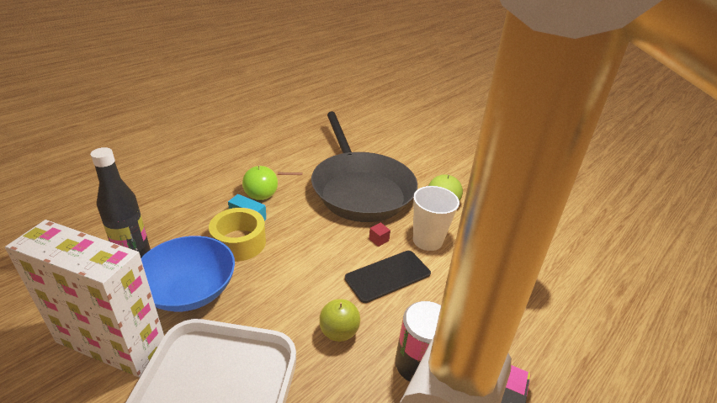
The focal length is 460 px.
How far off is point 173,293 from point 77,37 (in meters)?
1.433

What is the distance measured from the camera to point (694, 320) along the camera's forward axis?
2.718 ft

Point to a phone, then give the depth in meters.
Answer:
[386, 276], 0.855 meters

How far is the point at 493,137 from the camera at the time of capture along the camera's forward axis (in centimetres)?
32.5

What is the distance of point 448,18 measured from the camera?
2.295m

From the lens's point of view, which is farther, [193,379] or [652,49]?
[193,379]

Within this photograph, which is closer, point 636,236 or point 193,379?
point 193,379

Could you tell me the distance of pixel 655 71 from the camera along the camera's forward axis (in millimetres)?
1888

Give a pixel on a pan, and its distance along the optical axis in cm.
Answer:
(362,182), 109.8 cm

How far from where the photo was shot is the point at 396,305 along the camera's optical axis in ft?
2.662

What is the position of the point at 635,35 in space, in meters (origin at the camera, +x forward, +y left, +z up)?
(0.264, -0.160, 0.095)

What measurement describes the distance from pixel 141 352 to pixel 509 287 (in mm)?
538

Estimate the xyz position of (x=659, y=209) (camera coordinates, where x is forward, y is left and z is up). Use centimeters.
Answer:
(109.9, -72.1, -2.0)

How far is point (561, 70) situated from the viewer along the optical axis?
274 millimetres

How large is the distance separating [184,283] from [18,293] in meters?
0.269

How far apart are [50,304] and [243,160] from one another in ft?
1.914

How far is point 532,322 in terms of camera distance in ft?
2.629

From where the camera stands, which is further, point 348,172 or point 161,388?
point 348,172

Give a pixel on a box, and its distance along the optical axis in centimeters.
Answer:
(90, 294), 58.0 centimeters

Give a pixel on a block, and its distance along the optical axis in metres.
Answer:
(379,234), 0.915 metres

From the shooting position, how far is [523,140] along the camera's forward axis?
0.307 meters
